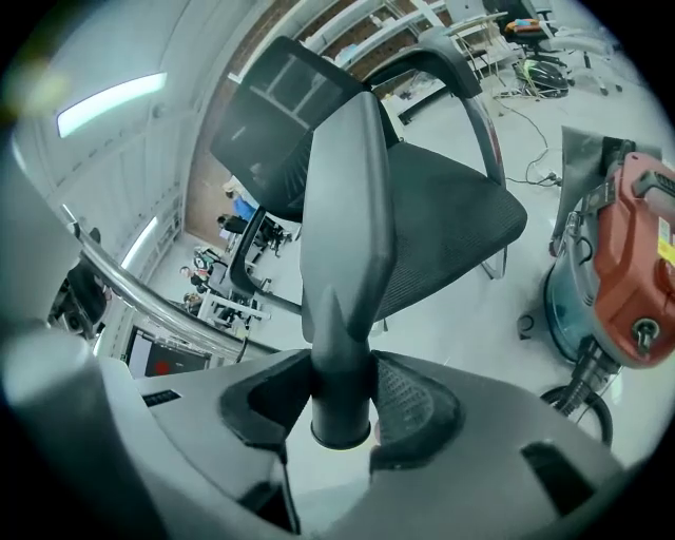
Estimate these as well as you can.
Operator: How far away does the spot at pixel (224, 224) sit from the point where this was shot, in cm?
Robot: Approx. 203.6 cm.
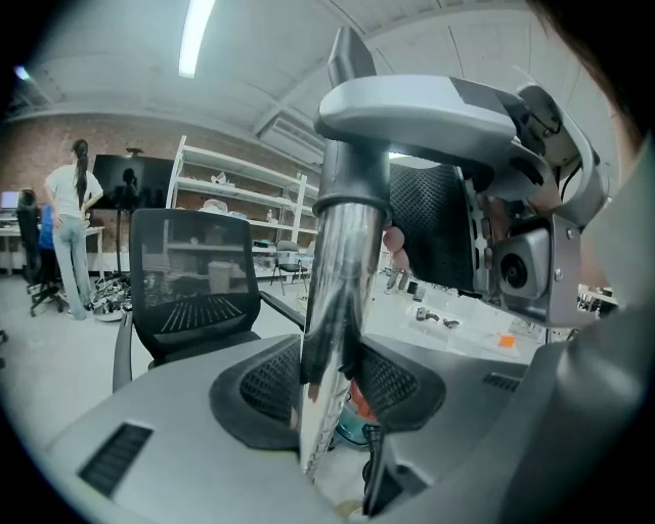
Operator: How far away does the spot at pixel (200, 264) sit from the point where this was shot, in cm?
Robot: Approx. 51.4 cm.
